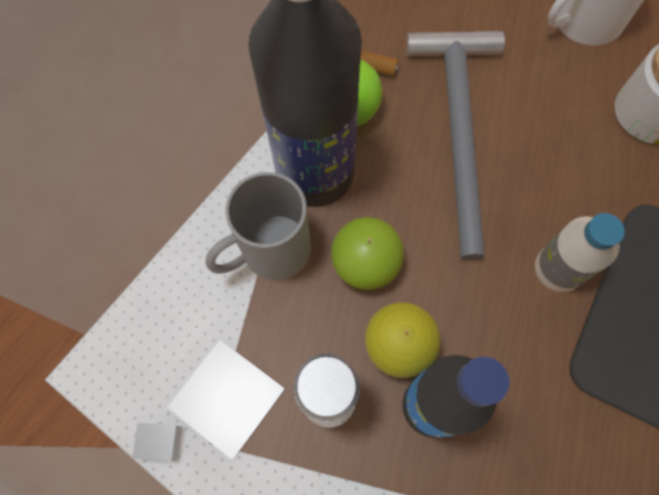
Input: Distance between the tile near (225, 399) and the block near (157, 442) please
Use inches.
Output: Best guess: 3.0 inches.
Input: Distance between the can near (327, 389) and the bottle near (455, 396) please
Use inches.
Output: Best guess: 4.3 inches.
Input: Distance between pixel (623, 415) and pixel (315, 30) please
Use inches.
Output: Best guess: 18.5 inches.
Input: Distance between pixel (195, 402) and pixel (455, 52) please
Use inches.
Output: Best guess: 18.9 inches.
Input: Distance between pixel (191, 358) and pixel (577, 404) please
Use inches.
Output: Best guess: 15.3 inches.
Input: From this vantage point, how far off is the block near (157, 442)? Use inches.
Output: Estimated at 23.2 inches.
